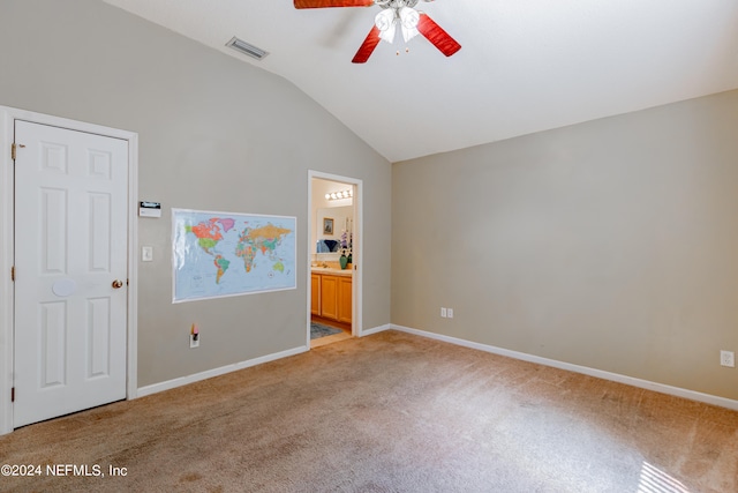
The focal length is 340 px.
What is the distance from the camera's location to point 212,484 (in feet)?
5.92

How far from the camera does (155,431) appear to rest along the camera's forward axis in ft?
7.54

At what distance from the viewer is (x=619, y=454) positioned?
2088mm

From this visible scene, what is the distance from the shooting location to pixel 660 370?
2.98 metres

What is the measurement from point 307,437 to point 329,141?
10.6ft

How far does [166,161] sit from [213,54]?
44.9 inches

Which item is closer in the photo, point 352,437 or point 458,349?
point 352,437

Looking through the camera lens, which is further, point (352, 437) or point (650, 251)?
point (650, 251)

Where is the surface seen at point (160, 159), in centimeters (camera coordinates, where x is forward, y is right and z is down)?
(291, -178, -74)

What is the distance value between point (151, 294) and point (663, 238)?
14.6 ft

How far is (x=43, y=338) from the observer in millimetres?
2416

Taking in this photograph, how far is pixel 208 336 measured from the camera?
10.6 ft

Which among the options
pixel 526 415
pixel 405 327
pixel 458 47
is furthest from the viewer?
pixel 405 327

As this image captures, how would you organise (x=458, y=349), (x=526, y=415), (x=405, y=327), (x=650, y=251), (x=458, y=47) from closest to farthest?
1. (x=458, y=47)
2. (x=526, y=415)
3. (x=650, y=251)
4. (x=458, y=349)
5. (x=405, y=327)

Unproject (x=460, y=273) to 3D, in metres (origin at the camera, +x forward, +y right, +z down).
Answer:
(4.32, 1.16, 0.34)

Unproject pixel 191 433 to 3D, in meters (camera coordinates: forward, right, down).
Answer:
(2.28, -1.19, 1.25)

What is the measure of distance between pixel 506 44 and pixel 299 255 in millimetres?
2839

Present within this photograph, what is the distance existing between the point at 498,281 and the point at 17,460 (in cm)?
417

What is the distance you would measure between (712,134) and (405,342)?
357 cm

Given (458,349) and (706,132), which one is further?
(458,349)

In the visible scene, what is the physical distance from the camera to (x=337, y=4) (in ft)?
6.27

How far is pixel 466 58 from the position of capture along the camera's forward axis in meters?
2.93

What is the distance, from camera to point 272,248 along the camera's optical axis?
3689mm
